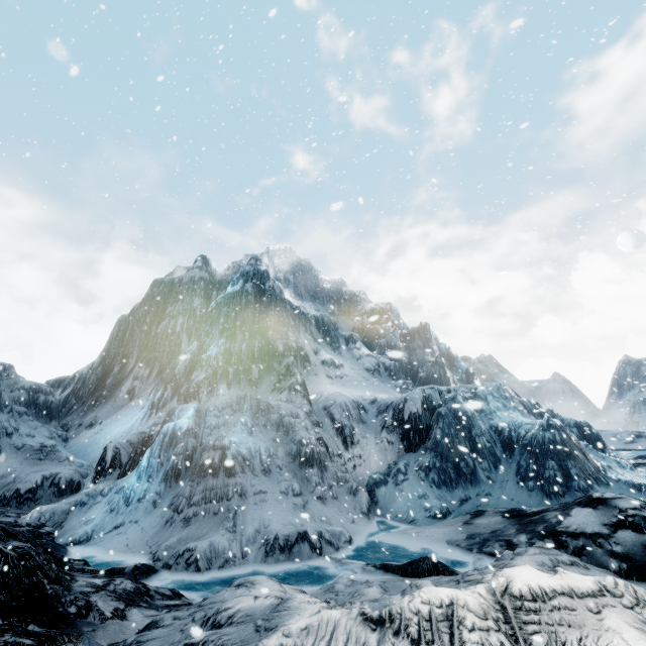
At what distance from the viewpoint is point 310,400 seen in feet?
58.2

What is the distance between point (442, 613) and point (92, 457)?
78.4 ft

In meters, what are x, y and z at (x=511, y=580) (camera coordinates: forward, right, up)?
(2.88, 1.68, -2.30)

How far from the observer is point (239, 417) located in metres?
13.0

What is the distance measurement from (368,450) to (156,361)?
959 inches

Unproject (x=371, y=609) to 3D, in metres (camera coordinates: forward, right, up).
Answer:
(2.90, 0.44, -2.57)

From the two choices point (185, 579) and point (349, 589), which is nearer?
point (349, 589)

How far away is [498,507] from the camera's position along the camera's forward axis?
36.5ft

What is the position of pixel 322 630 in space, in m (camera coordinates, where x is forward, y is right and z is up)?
(2.79, 0.00, -2.65)

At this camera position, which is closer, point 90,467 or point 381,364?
point 90,467

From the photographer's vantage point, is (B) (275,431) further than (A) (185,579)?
Yes

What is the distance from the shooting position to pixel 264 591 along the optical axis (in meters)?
4.42

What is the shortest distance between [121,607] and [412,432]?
12.3m

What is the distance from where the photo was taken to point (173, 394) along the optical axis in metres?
22.2

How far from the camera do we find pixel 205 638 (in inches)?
121

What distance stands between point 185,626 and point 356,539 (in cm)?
709

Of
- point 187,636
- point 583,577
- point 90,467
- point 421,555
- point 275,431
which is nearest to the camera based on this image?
point 583,577

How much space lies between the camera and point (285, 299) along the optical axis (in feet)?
99.2

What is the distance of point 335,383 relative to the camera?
950 inches

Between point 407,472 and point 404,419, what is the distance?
2583 mm

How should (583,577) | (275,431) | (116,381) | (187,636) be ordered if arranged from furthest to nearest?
(116,381)
(275,431)
(187,636)
(583,577)

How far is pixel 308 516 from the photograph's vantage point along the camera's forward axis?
9906 millimetres

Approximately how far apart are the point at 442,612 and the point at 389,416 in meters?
13.4
